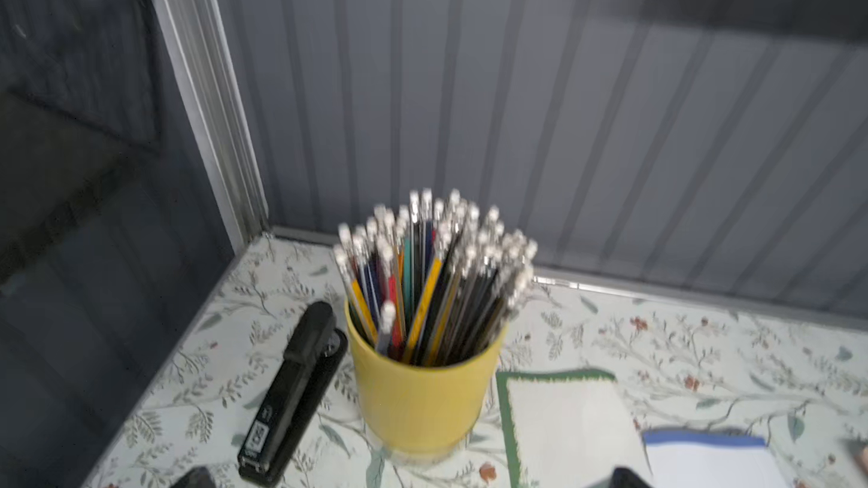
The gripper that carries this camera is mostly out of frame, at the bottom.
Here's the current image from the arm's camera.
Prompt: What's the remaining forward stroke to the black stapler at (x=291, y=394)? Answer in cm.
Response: 19.8

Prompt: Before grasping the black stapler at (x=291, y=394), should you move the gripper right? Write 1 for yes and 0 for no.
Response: 0

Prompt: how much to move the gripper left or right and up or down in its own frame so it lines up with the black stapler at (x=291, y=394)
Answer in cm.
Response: 10.0 to the left, then 16.6 down

